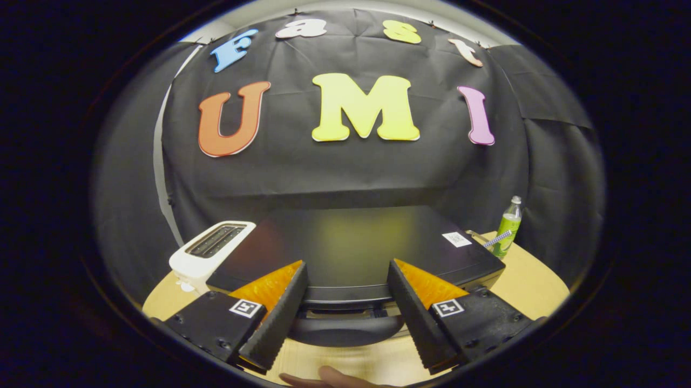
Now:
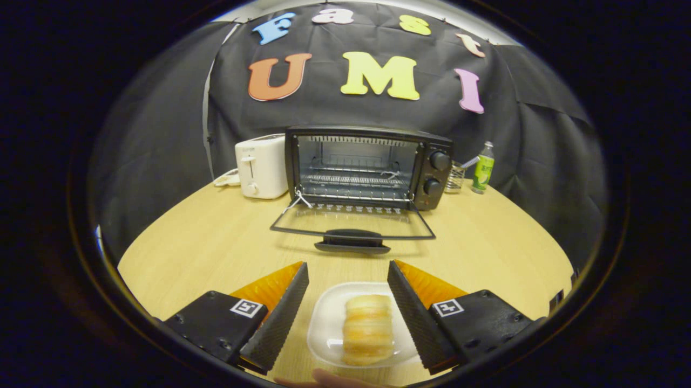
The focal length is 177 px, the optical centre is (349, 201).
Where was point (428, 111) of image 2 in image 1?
[433, 154]
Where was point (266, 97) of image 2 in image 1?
[218, 152]
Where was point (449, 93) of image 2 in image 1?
[455, 123]
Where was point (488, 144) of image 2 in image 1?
[515, 201]
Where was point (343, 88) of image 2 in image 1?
[316, 133]
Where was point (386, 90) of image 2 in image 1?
[376, 130]
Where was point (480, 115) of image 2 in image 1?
[490, 146]
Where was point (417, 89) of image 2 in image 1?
[415, 124]
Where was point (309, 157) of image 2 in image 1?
hidden
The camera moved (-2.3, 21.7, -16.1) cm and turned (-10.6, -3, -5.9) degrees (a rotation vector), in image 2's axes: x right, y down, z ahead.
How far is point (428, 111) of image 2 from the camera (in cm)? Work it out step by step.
Match in image 1: (433, 154)
Lens distortion: too large to triangulate
Depth by eye ≈ 62.8 cm
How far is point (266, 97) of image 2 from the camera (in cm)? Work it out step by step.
Match in image 1: (218, 152)
Lens distortion: too large to triangulate
Depth by eye ≈ 60.5 cm
